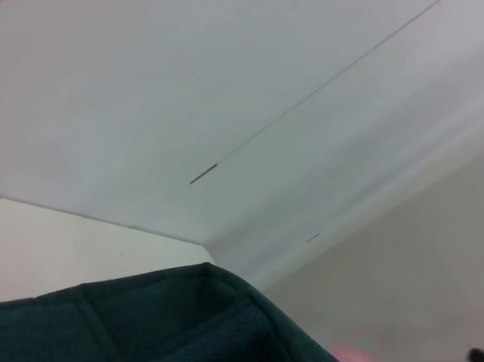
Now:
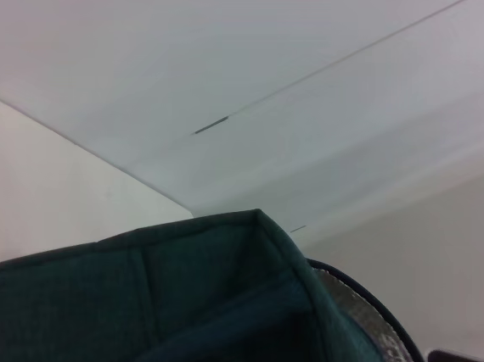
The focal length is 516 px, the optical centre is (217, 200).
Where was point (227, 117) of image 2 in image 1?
[217, 163]
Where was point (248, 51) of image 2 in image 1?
[218, 112]
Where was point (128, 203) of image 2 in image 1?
[141, 256]
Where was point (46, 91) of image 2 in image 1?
[50, 183]
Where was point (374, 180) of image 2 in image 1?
[373, 180]
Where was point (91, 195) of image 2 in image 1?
[105, 259]
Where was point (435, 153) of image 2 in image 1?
[426, 146]
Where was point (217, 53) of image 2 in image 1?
[191, 120]
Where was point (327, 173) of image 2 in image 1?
[324, 185]
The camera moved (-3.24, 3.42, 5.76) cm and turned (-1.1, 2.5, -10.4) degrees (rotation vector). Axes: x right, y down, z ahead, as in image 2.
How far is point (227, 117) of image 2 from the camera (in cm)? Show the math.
Same point in image 1: (217, 163)
Lens distortion: small
Corrected for the turn = (217, 163) rotated by (1.1, -2.5, 10.4) degrees = (202, 152)
Shift in y = 152 - 117 = 35 px
Pixels from centre = 152 - 200 = -48 px
Depth = (focal length · move down - pixels from centre · move ahead) / shift = (516 · 3.42 - (-48) · 5.76) / 35 = (1764.72 - (-276.48)) / 35 = 2041.2 / 35 = 58.3 cm
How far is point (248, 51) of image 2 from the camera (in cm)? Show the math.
Same point in image 1: (218, 112)
Lens distortion: small
Corrected for the turn = (218, 112) rotated by (1.1, -2.5, 10.4) degrees = (212, 101)
Shift in y = 101 - 51 = 50 px
Pixels from centre = 101 - 200 = -99 px
Depth = (focal length · move down - pixels from centre · move ahead) / shift = (516 · 3.42 - (-99) · 5.76) / 50 = (1764.72 - (-570.24)) / 50 = 2334.96 / 50 = 46.7 cm
